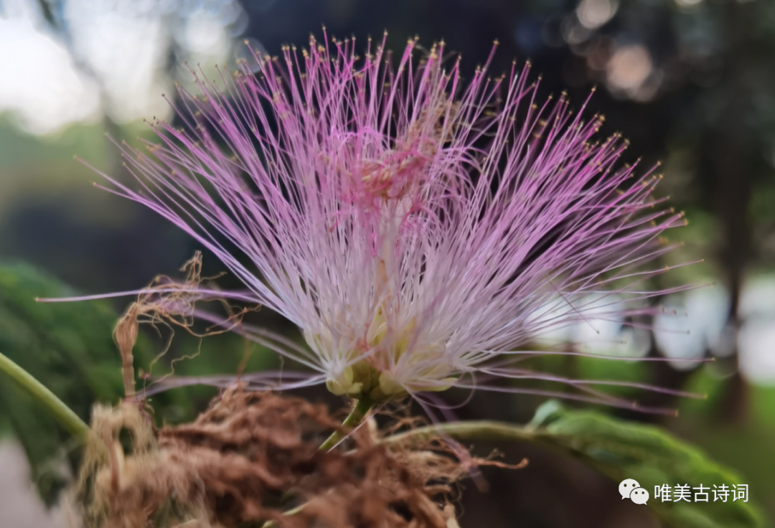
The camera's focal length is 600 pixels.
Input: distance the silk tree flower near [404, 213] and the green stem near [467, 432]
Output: 0.8 in
